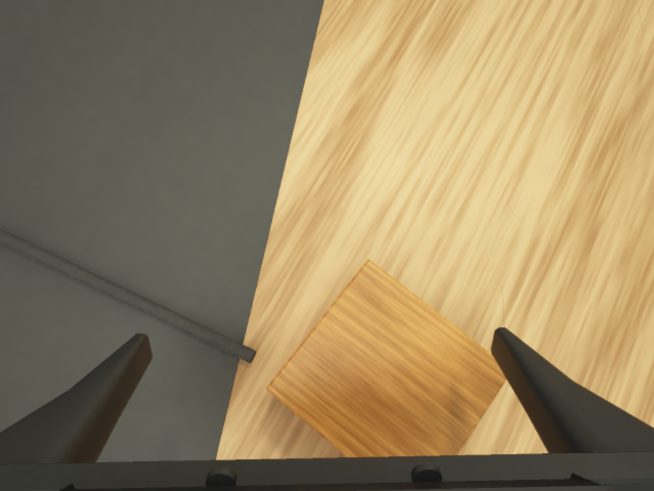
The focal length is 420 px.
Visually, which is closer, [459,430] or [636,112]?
[459,430]

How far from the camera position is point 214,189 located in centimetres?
21.9

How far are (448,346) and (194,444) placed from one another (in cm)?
12.2

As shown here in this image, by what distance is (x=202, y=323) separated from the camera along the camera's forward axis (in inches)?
7.96

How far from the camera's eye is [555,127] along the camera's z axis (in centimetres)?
23.7

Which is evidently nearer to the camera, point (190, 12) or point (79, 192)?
point (79, 192)

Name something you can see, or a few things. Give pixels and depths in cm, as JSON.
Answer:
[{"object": "block", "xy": [388, 374], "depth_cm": 14.9}]

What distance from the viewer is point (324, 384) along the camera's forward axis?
0.15 metres

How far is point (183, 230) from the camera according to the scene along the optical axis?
21.3 centimetres

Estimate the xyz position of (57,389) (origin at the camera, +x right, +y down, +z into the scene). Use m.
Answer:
(-0.123, 0.066, 0.193)

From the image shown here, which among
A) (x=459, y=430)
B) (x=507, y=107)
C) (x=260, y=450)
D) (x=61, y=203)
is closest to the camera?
(x=459, y=430)

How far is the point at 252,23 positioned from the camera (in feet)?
0.80

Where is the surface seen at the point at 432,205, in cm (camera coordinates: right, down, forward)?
(5.6, -2.1, 22.3)

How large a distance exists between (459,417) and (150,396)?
13.6cm

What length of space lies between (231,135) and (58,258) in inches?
4.10

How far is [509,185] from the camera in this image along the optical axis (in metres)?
0.23

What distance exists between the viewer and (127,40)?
238 mm

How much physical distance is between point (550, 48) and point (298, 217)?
0.18 meters
